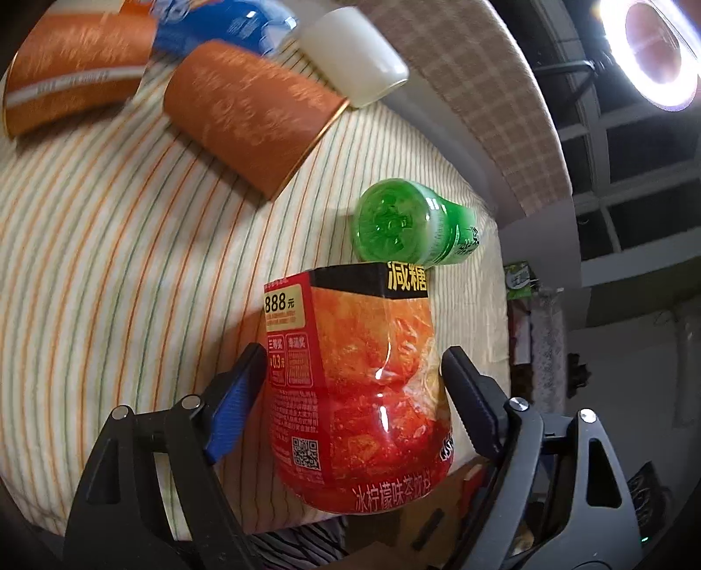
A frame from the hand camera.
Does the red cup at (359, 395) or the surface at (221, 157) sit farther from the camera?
surface at (221, 157)

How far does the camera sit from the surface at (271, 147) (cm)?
10.3

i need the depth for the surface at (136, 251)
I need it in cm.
9.5

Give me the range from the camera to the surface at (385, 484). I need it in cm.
7.1

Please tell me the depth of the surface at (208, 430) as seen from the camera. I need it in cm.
6.1

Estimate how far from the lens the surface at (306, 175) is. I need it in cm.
17.6

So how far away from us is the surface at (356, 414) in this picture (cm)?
7.8

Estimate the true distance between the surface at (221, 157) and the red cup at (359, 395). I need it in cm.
12.5

